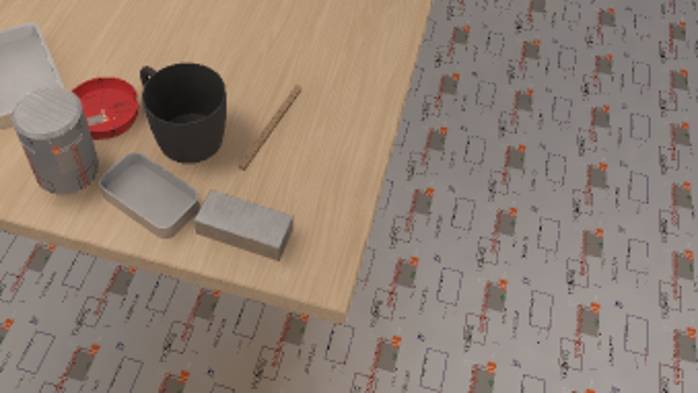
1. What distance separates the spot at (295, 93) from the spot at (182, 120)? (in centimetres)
~14.7 cm.
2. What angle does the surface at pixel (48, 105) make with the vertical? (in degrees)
~90°.
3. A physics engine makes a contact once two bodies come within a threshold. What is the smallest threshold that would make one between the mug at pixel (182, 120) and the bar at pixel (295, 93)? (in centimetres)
~3.4 cm.
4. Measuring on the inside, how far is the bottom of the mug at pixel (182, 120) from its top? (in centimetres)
~8.1 cm.
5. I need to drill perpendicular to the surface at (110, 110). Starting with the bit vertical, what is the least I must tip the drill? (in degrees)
~0°.
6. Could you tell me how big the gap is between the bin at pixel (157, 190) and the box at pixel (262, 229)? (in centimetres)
~1.0 cm.
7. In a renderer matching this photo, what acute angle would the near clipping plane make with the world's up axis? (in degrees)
~55°.
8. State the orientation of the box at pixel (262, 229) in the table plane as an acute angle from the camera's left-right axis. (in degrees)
~18°.
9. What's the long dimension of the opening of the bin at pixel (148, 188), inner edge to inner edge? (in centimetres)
~10.4 cm.
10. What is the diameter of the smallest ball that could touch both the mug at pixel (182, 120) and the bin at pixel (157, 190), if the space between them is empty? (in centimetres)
~2.0 cm.
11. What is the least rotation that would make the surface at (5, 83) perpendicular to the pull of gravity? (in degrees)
~0°.
